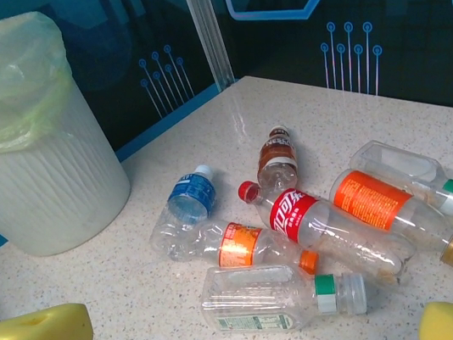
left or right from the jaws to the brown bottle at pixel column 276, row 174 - right
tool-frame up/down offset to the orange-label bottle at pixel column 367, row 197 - down 9.6 cm
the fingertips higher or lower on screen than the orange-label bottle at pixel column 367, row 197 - lower
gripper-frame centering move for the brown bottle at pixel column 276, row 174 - right 3.6 cm, then down 10.4 cm
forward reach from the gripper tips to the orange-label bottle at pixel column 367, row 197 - 27.0 cm
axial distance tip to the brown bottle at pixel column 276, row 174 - 35.9 cm
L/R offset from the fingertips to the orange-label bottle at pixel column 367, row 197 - right 13.2 cm
